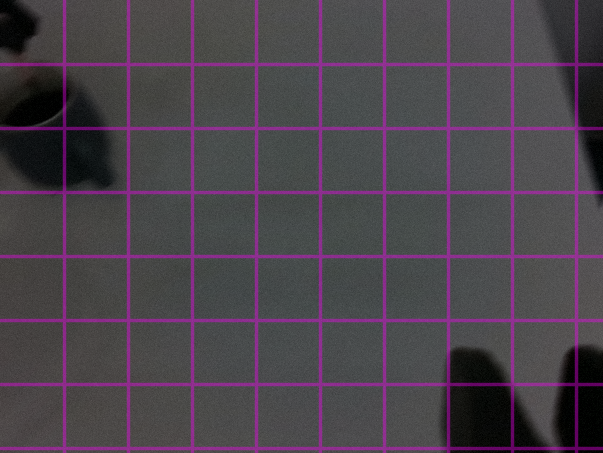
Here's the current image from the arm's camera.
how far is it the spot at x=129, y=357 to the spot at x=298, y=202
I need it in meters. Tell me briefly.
Around 0.208m.
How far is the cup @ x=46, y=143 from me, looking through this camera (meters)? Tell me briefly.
Estimated at 0.501m.
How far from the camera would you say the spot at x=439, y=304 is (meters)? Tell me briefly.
About 0.503m from the camera.
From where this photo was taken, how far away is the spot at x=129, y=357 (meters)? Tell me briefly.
Looks like 0.475m.
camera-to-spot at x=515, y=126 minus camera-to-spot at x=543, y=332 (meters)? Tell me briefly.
Around 0.111m deeper.
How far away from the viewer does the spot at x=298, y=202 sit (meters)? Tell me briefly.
0.553m, roughly.
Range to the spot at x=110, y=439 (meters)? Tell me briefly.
Looks like 0.444m.
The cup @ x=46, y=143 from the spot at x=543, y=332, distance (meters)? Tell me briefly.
I'd say 0.457m.
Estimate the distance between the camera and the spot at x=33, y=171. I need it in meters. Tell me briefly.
0.530m from the camera.
